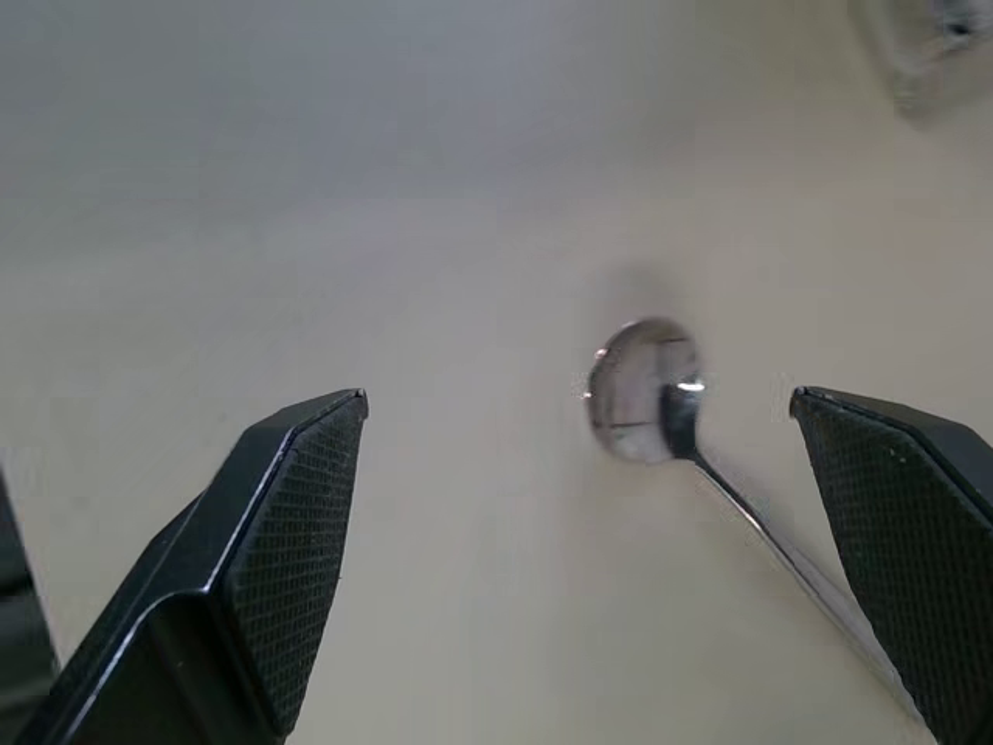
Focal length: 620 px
What is the distance between the camera and the spoon bowl? Report lengths in centimetres. Roughly is fine. Don't use digits.
Answer: twenty centimetres
Could you tell me the width of the spoon bowl? Report lengths in centimetres. Roughly is fine. Don't use digits.
Answer: four centimetres
